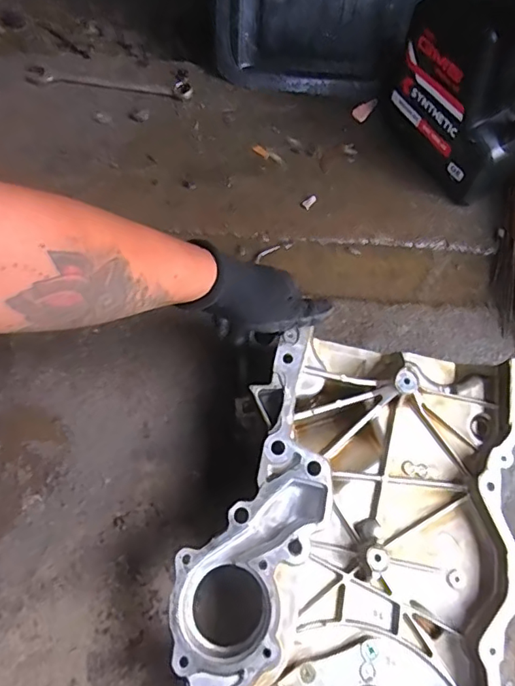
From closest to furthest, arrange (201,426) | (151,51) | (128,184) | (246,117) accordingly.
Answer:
(201,426)
(128,184)
(246,117)
(151,51)

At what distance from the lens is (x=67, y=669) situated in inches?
18.89

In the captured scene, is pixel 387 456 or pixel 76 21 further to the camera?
pixel 76 21

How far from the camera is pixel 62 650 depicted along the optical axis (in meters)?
0.485

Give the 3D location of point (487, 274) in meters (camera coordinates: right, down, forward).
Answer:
(0.307, -0.092, 0.669)

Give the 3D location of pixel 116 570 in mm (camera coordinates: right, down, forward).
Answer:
(-130, 208, 512)

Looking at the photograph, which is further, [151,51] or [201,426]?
[151,51]

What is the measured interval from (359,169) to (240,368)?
37.8 cm

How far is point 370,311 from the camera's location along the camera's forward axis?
63.8 centimetres

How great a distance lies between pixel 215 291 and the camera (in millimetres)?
398

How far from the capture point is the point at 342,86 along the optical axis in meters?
0.784

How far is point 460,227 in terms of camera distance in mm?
698

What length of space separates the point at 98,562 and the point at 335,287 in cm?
39.1

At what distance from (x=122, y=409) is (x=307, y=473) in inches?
8.76

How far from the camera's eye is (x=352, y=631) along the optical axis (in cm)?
46.6

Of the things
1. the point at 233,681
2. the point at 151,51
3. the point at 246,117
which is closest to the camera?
the point at 233,681

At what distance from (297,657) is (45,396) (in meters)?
0.355

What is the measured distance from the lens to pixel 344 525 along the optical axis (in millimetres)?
495

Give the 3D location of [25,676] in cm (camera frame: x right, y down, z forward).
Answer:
(-19.4, 27.7, 47.8)

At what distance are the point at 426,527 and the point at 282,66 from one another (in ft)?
2.241

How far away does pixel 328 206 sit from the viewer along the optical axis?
0.704 metres

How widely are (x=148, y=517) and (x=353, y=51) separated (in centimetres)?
71.3

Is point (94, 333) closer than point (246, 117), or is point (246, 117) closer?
point (94, 333)
